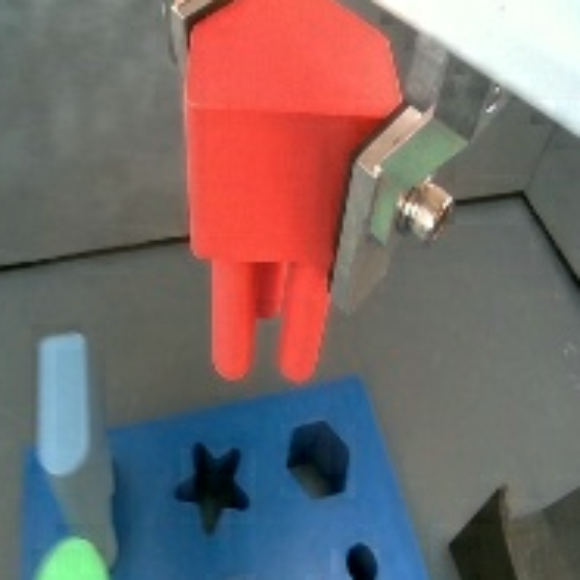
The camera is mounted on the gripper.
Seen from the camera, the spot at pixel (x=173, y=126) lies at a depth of 44.1 cm.
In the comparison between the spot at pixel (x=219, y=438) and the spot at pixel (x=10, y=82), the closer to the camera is the spot at pixel (x=219, y=438).
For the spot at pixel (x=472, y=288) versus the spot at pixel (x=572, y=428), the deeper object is the spot at pixel (x=472, y=288).
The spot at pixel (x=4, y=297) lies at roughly 39.9 cm from the camera.
